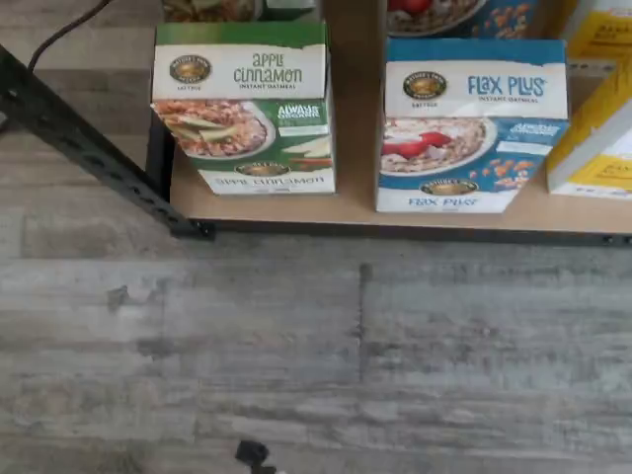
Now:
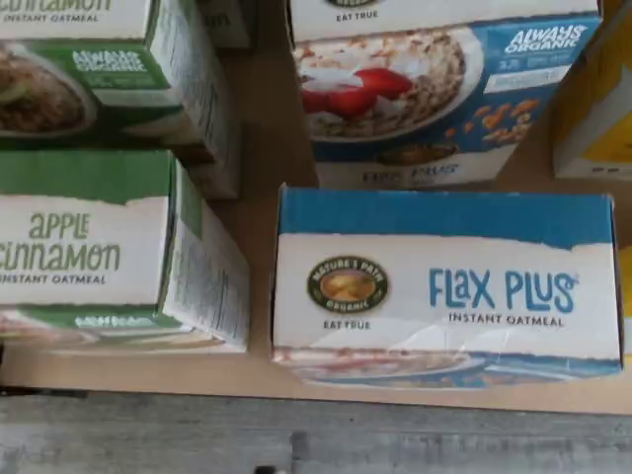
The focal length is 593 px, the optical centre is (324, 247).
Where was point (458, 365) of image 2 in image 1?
[482, 142]
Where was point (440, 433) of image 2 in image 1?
[464, 263]
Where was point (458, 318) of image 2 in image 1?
[484, 100]
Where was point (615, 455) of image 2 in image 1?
[590, 277]
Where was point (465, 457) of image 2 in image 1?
[482, 279]
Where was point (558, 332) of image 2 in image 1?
[535, 106]
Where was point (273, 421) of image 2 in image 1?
[346, 256]
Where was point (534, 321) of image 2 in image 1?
[523, 101]
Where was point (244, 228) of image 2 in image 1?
hidden
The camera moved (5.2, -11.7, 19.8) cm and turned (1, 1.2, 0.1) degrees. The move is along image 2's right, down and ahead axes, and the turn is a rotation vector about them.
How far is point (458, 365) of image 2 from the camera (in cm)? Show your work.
In image 1: (482, 142)
Lens distortion: small
Corrected for the turn = (482, 142) rotated by (-1, -1.2, -0.1) degrees = (468, 153)
Disparity in y = 153 − 365 = -212 px
Pixels from centre = 153 − 247 = -94 px
Depth = (focal length × move down − pixels from centre × move ahead) ÷ disparity = (593 × (-11.7) − (-94) × 19.8) ÷ (-212) = (-6938.1 − (-1861.2)) ÷ (-212) = -5076.9 ÷ (-212) = 23.9 cm
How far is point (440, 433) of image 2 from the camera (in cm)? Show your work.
In image 1: (464, 263)
Lens distortion: small
Corrected for the turn = (464, 263) rotated by (-1, -1.2, -0.1) degrees = (451, 273)
Disparity in y = 273 − 433 = -160 px
Pixels from centre = 273 − 247 = 26 px
Depth = (focal length × move down − pixels from centre × move ahead) ÷ disparity = (593 × (-11.7) − 26 × 19.8) ÷ (-160) = (-6938.1 − 514.8) ÷ (-160) = -7452.9 ÷ (-160) = 46.6 cm
